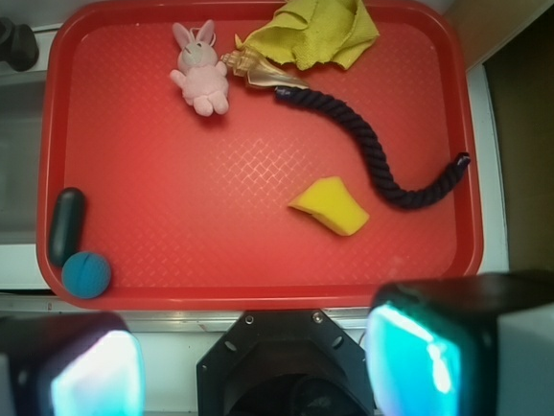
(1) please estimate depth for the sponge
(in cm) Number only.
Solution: 27.4
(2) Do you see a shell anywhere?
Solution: Yes
